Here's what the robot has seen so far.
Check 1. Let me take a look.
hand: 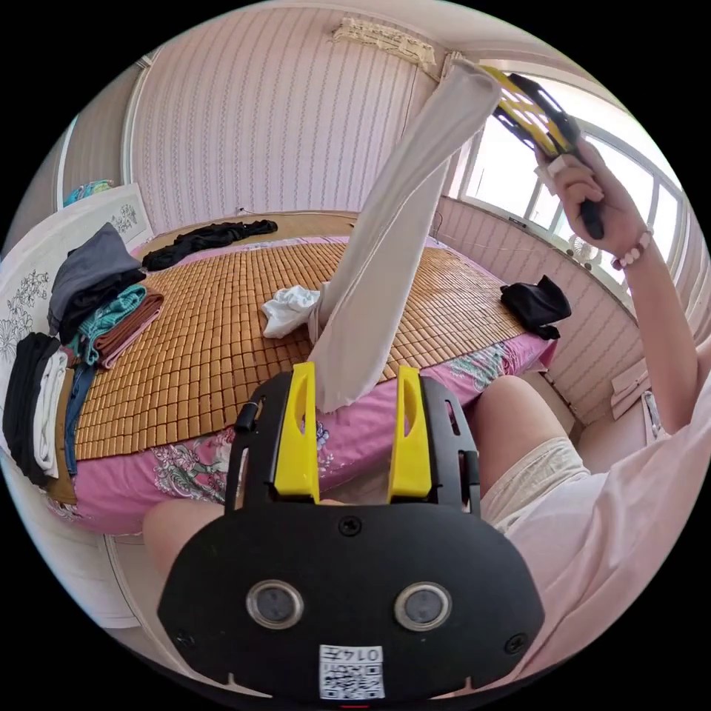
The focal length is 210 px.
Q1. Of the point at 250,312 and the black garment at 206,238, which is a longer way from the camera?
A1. The black garment at 206,238 is more distant.

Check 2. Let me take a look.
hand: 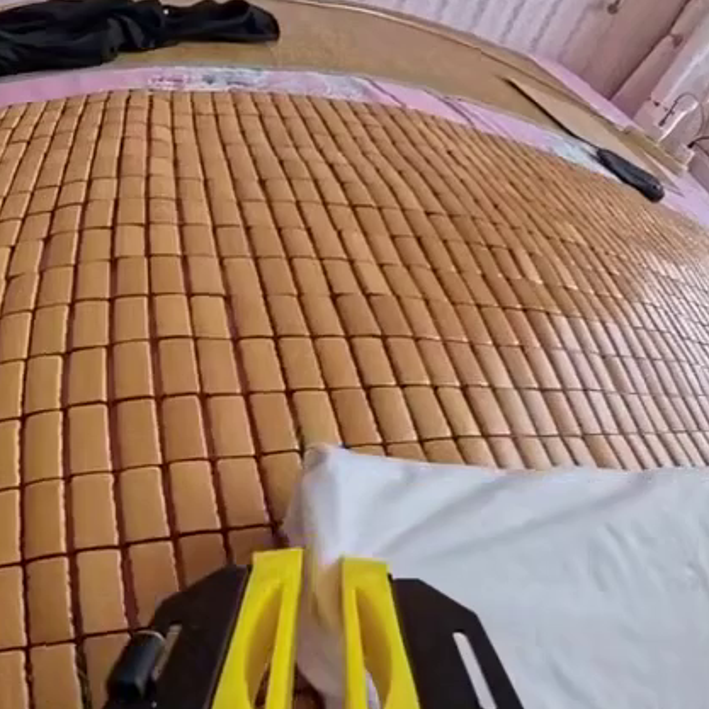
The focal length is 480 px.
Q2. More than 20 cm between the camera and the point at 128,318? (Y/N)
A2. Y

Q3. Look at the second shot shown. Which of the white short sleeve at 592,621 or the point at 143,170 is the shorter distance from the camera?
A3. The white short sleeve at 592,621 sits closer.

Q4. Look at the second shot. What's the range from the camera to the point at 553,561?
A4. Roughly 24.8 cm.

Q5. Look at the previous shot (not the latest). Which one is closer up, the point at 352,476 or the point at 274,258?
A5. Pretty sure it's the point at 352,476.

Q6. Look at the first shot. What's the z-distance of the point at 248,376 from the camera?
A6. Depth: 38.3 cm.

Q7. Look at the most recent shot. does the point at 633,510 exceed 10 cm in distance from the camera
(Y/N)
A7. Y

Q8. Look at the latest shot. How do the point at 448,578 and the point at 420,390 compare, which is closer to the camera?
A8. The point at 448,578, by the look of it.

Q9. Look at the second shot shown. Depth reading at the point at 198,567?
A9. I'd estimate 19.5 cm.

